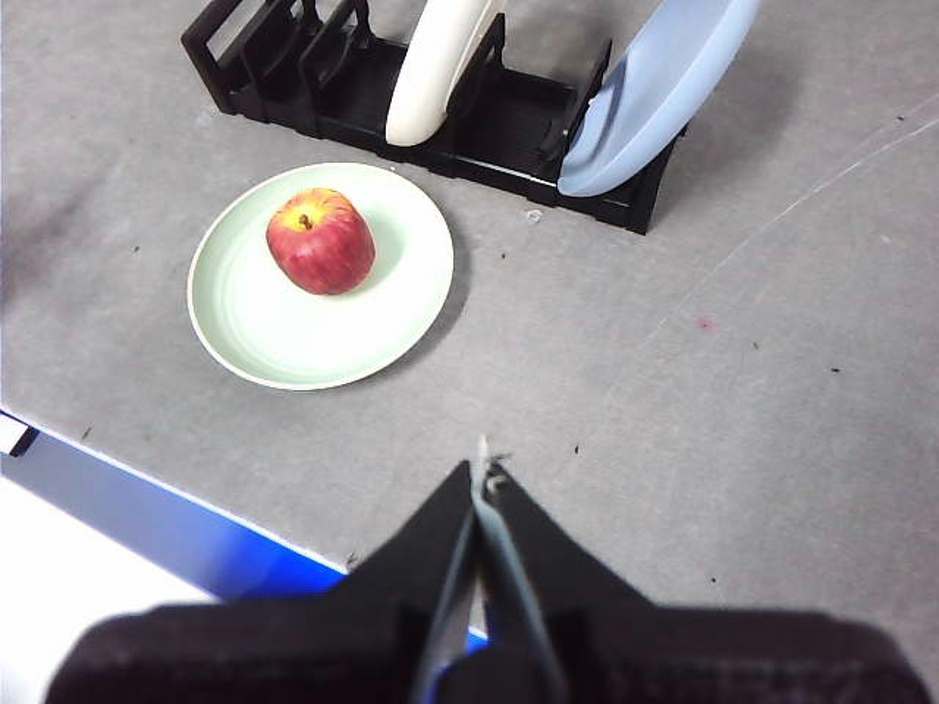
Would you mind estimating how wide the plate is?
approx. 200 mm
What's the camera depth reading for the plate?
approx. 503 mm
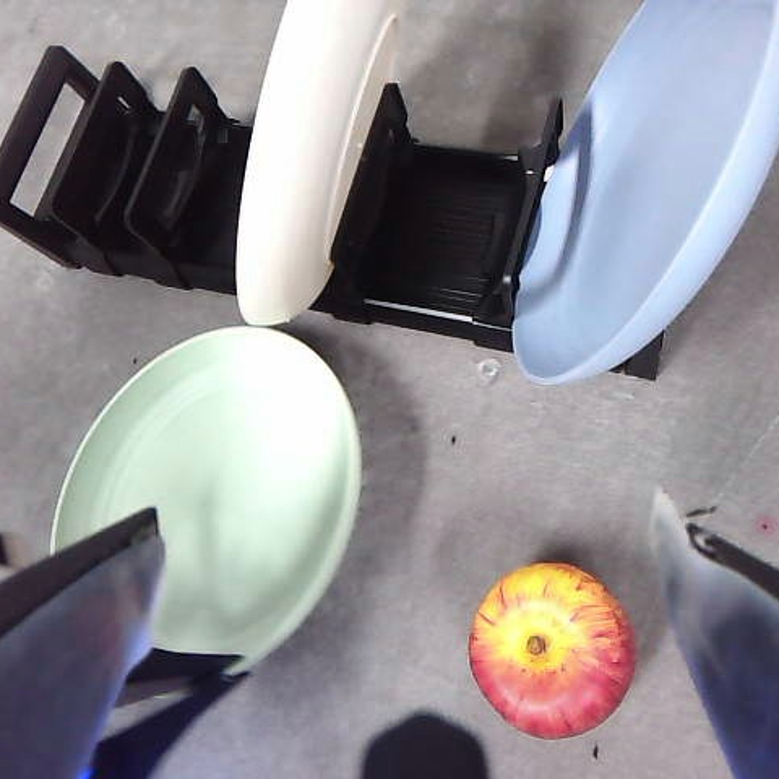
Would you mind estimating how wide the apple is?
approx. 66 mm
What's the camera depth reading for the apple?
approx. 302 mm
